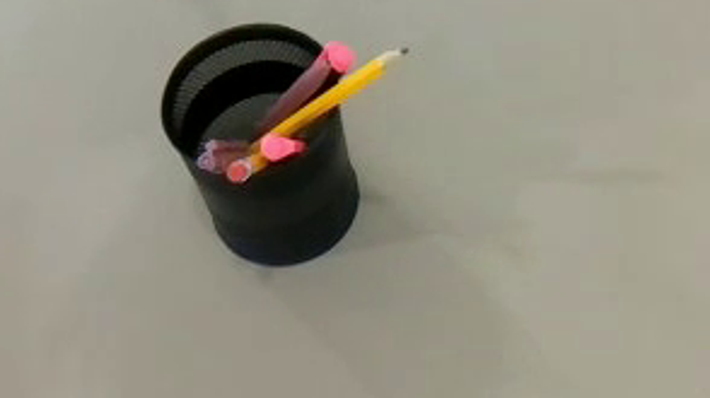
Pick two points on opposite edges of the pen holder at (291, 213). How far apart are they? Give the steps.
Actual size ≈ 12.4 cm
Edge pixels: (226, 32), (293, 264)
Size in pixels = sqrt((293 - 226)^2 + (264 - 32)^2) = 241 px
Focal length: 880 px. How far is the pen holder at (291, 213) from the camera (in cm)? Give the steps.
Depth = focal length * actual size / size in pixels = 880 * 12.4 / 241 = 45.3 cm
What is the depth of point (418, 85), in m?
0.49
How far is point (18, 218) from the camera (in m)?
0.50
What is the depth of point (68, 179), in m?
0.50
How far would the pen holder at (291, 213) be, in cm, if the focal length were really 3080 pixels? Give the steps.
Depth = focal length * actual size / size in pixels = 3080 * 12.4 / 241 = 158.5 cm
